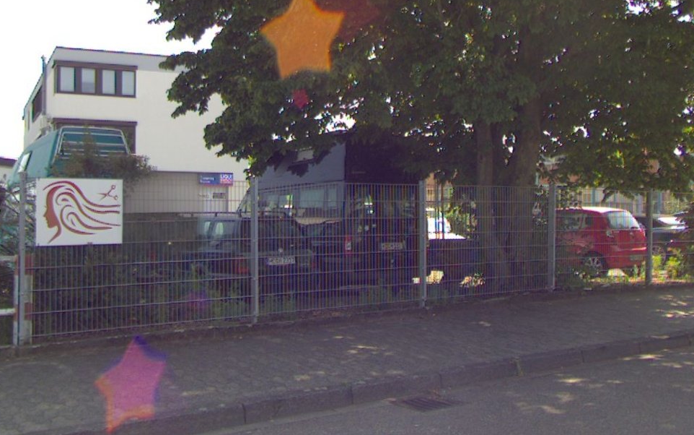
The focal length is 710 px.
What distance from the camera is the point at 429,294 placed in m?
9.68

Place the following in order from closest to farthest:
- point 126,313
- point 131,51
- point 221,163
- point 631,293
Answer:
point 126,313
point 631,293
point 131,51
point 221,163

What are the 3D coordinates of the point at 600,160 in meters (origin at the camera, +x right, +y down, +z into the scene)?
(4.50, -0.99, 13.54)

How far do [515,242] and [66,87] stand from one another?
3753 cm

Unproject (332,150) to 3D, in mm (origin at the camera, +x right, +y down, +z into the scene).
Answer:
(-268, -1082, 12015)

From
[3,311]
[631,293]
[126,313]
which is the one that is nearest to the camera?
[3,311]

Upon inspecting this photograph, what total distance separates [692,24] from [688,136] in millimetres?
3084

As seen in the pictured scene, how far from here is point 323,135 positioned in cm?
993

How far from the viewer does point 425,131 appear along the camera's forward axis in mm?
12141

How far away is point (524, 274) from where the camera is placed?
36.6ft

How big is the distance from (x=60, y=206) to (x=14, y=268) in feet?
2.23

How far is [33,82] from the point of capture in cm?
5322

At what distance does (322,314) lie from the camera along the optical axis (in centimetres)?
823

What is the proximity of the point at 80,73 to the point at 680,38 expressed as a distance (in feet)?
123

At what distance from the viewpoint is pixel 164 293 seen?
8062mm

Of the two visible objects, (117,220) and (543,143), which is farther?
(543,143)

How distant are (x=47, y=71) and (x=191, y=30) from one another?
3790cm

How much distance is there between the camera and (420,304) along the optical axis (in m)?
9.22

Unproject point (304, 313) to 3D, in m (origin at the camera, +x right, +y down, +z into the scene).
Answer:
(-0.50, 1.04, 8.09)

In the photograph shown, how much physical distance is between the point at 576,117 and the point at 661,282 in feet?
10.8

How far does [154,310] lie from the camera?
749cm

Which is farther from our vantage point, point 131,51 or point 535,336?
point 131,51

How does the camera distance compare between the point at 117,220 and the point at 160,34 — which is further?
the point at 160,34
